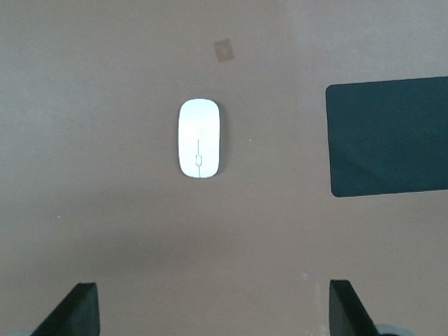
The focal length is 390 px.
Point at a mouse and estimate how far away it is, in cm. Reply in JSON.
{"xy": [200, 125], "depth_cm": 55.2}
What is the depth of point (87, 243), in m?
0.587
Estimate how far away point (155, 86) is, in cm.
56.2
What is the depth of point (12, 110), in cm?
56.9
